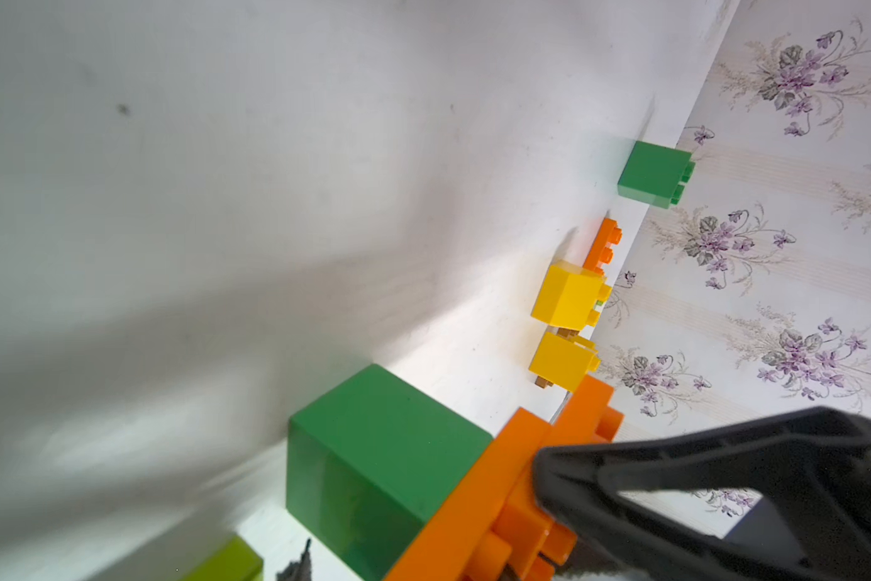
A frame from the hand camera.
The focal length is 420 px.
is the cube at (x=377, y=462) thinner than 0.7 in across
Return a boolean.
false
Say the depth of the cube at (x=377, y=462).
approx. 0.097 m
